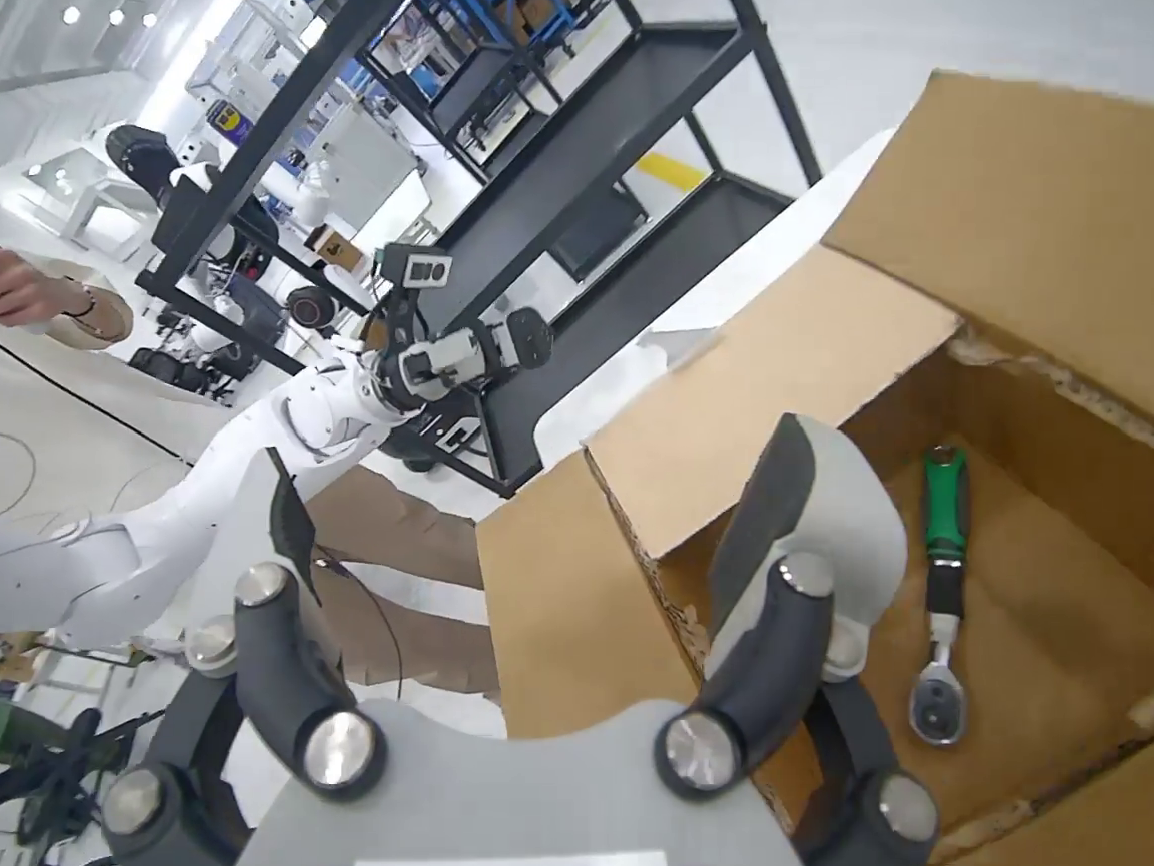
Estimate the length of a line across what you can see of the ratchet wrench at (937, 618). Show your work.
Actual span ~ 19.3 cm
Edge pixels: (937, 446), (937, 746)
Span in pixels = 746 - 446 = 300 px
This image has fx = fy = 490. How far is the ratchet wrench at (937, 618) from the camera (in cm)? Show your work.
Depth = focal length * actual span / span in pixels = 490 * 19.3 / 300 = 31.5 cm
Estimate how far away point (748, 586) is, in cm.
8.0
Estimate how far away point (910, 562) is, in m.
0.34
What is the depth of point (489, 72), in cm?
147.6
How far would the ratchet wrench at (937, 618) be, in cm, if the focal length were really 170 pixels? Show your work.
Depth = focal length * actual span / span in pixels = 170 * 19.3 / 300 = 10.9 cm
